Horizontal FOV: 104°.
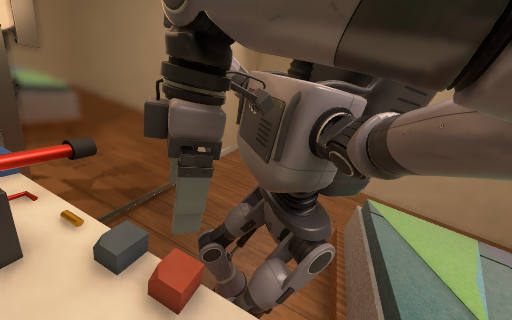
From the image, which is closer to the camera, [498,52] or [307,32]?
[498,52]

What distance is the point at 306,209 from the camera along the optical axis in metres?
0.645

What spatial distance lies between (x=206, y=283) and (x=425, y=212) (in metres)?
3.005

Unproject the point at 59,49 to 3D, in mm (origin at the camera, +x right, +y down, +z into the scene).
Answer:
(-839, -472, 855)

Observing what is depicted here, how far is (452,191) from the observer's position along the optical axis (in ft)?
8.312

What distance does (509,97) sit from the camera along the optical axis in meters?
0.085

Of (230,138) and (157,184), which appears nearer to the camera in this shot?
(157,184)

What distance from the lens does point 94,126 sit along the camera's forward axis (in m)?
1.094

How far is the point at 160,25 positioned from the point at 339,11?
4.933 ft

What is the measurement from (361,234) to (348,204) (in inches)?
56.15

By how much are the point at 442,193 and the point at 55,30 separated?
3.797 meters

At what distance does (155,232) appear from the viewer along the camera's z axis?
55.52 inches

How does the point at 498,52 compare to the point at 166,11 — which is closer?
the point at 498,52

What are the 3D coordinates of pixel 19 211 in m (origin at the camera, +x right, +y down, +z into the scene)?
(-0.463, 0.101, 0.392)

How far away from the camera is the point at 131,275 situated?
33.4 centimetres

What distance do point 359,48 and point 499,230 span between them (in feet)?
12.758

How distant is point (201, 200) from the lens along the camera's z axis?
200 millimetres

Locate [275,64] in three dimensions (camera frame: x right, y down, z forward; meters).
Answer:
(0.281, -1.376, 2.884)

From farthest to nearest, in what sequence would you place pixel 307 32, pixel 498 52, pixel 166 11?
pixel 166 11 → pixel 307 32 → pixel 498 52

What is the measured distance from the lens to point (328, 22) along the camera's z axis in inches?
4.24

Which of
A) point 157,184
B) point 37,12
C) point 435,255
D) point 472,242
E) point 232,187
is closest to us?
point 37,12

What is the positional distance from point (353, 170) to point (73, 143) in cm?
53.5

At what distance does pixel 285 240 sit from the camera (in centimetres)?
66.2
